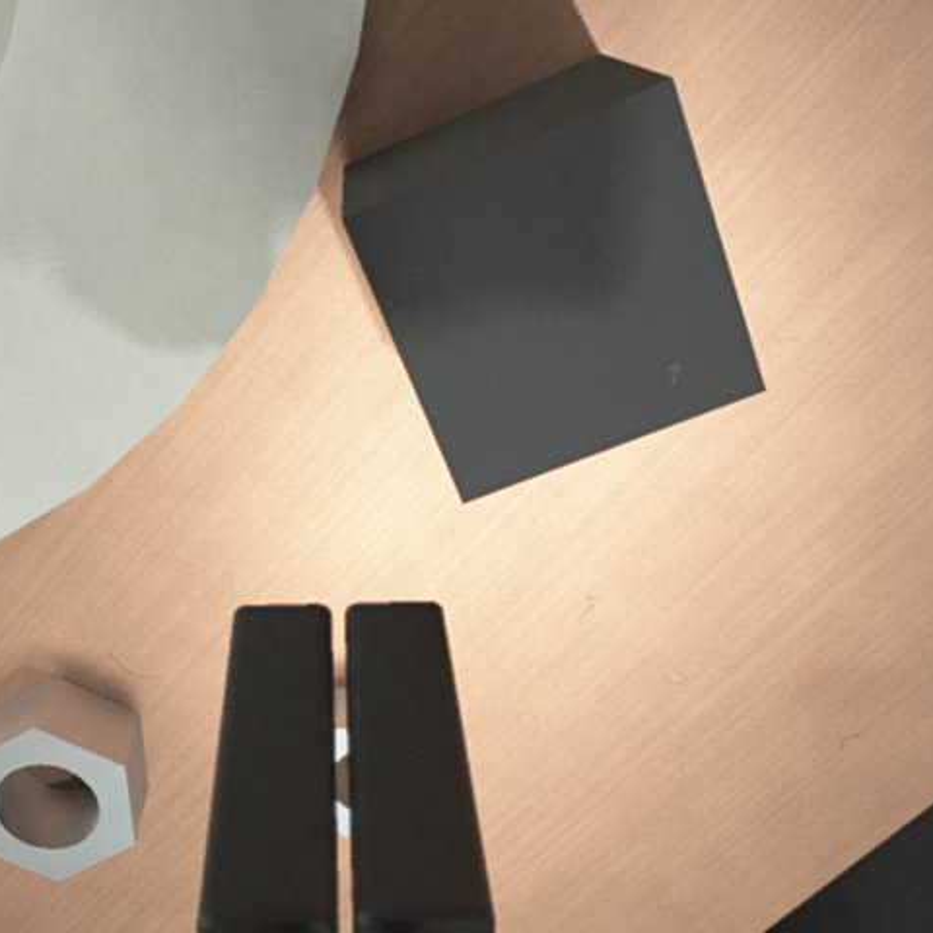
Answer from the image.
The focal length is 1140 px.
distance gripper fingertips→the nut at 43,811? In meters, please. About 0.139 m.
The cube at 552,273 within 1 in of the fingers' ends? No.
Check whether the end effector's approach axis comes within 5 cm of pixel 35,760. No.
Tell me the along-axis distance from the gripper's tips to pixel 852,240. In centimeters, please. About 9.3 cm.
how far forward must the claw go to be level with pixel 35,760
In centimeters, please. About 7.3 cm.
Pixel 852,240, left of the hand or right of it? Right.
